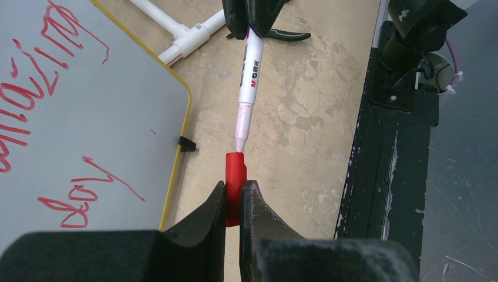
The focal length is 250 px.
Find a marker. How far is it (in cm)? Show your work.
Position in the image: (255, 42)
Edges: (240, 152), (255, 34)
Size in the image = √((255 - 240)² + (152 - 34)²) = 119 px
Actual size ≈ 6.8 cm
Depth = focal length × actual size / size in the image = 250 × 6.8 / 119 = 14.3 cm
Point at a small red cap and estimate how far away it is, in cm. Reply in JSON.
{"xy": [235, 173], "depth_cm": 14.5}
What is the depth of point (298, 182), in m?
0.380
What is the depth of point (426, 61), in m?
0.398
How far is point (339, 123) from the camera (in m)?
0.419
